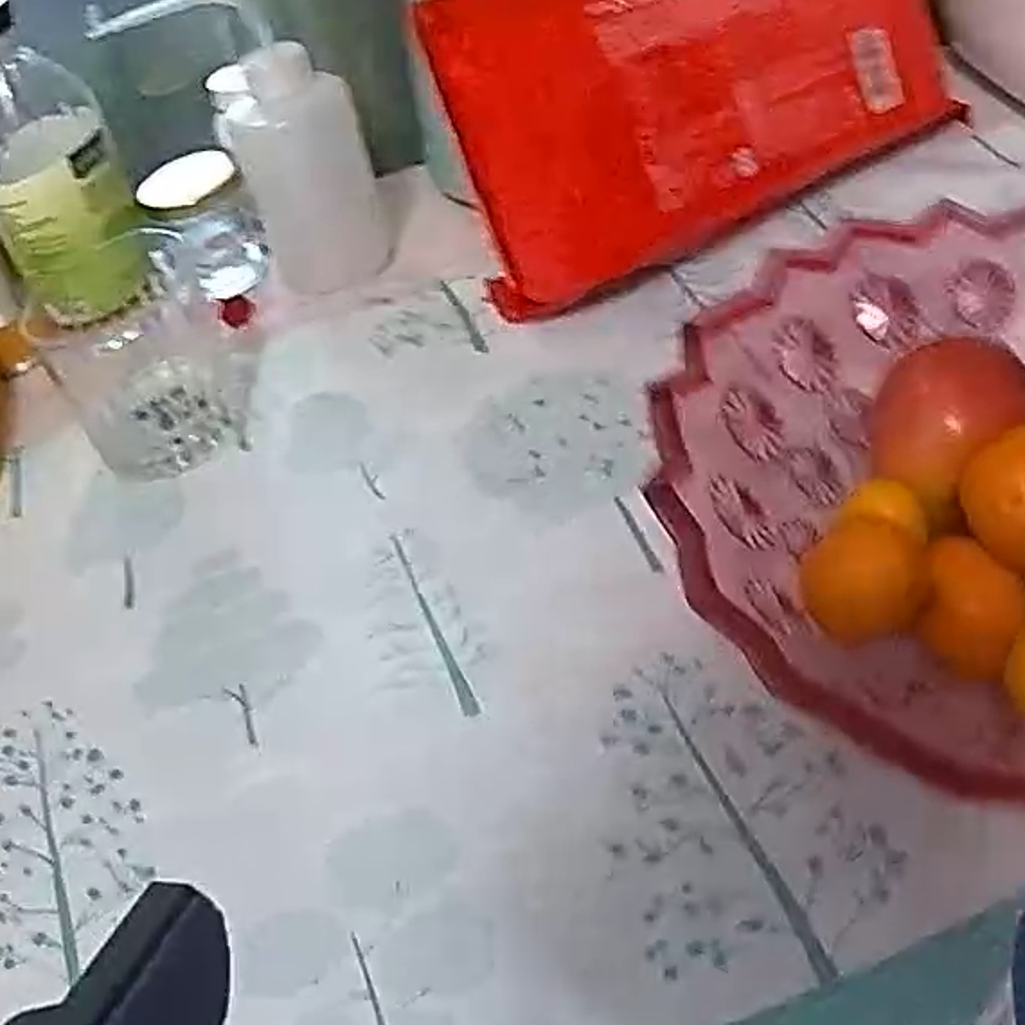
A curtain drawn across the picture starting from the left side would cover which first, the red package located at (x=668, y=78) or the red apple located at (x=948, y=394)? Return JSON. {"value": "the red package"}
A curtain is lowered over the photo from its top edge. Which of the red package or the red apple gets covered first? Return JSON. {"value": "the red package"}
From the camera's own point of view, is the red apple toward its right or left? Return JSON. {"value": "right"}
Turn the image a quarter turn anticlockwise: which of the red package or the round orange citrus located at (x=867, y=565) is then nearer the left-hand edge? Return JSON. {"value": "the red package"}
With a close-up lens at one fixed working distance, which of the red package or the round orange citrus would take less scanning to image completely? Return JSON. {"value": "the round orange citrus"}
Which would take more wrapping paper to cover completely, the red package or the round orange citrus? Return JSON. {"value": "the red package"}
